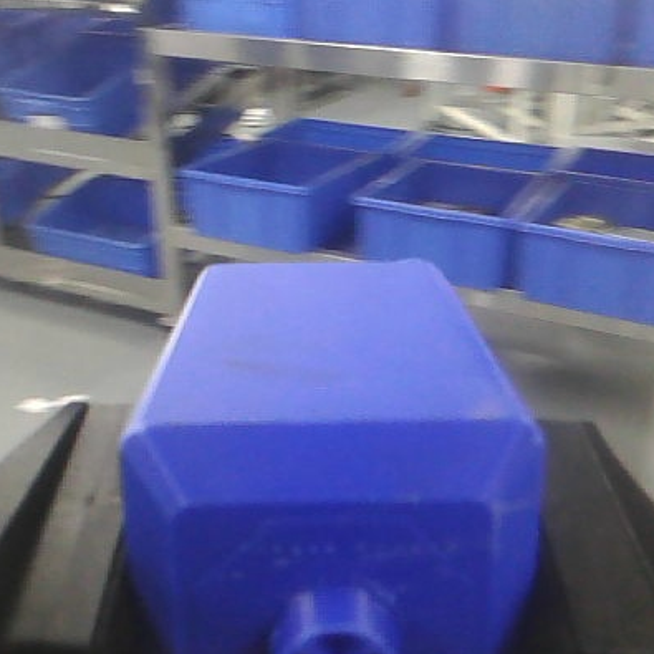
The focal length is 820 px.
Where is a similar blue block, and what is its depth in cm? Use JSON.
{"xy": [336, 447], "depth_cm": 8.4}
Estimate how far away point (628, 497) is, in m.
0.095
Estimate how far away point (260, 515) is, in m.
0.080
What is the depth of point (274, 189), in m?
1.951
